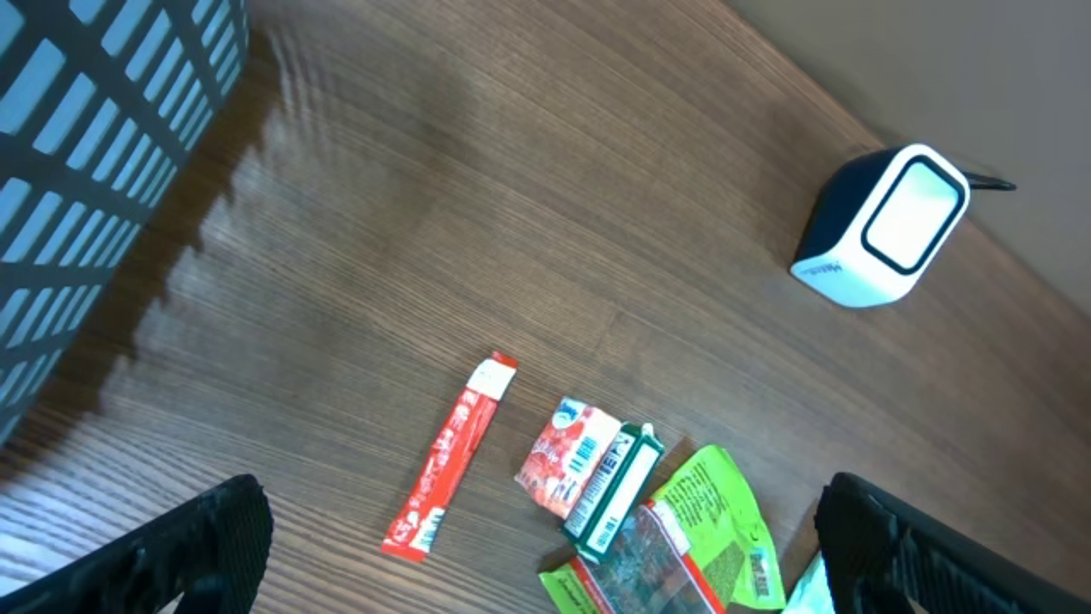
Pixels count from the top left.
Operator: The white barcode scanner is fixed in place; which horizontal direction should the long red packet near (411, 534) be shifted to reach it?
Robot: right
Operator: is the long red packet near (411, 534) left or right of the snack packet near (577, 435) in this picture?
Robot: left
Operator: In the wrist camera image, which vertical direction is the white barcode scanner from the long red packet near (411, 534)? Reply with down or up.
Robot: up
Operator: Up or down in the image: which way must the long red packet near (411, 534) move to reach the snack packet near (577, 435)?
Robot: up
